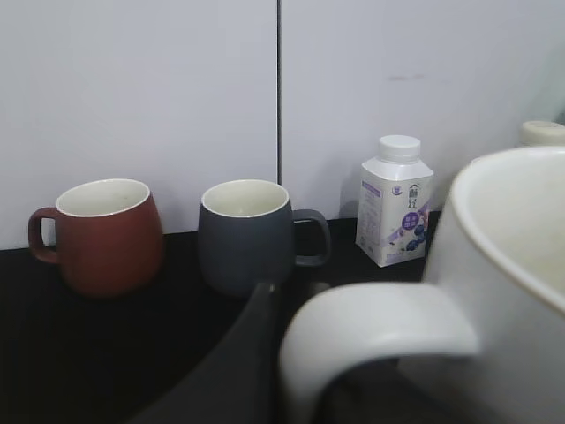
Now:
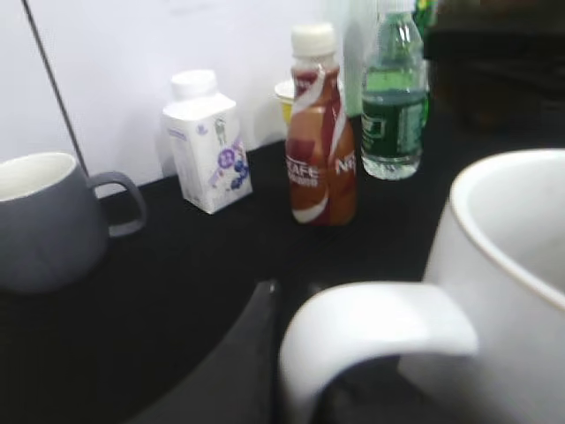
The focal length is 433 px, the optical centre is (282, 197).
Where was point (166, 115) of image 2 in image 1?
[364, 168]
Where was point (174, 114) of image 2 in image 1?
[372, 170]
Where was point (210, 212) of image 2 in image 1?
[381, 265]
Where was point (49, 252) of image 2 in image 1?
[252, 265]
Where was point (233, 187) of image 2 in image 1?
[408, 248]
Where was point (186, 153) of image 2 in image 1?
[375, 207]
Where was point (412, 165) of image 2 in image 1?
out of view
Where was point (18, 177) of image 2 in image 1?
[238, 195]
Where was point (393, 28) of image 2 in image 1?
out of view
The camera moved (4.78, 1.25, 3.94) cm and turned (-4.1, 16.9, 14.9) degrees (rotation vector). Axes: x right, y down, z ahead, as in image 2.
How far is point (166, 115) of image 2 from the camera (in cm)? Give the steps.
Match in image 1: (364, 168)
Lens distortion: small
Corrected for the turn = (364, 168) rotated by (4.1, -16.9, -14.9) degrees = (222, 134)
Disparity in x = 222 - 166 = 56 px
Pixels from centre = 222 - 282 = -60 px
Depth = (focal length · move right - pixels from centre · move ahead) / disparity = (433 · 4.78 - (-60) · 3.94) / 56 = (2069.74 - (-236.4)) / 56 = 2306.14 / 56 = 41.2 cm
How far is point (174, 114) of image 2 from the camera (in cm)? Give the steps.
Match in image 1: (372, 170)
Lens distortion: small
Corrected for the turn = (372, 170) rotated by (4.1, -16.9, -14.9) degrees = (231, 134)
Disparity in x = 231 - 174 = 57 px
Pixels from centre = 231 - 282 = -51 px
Depth = (focal length · move right - pixels from centre · move ahead) / disparity = (433 · 4.78 - (-51) · 3.94) / 57 = (2069.74 - (-200.94)) / 57 = 2270.68 / 57 = 39.8 cm
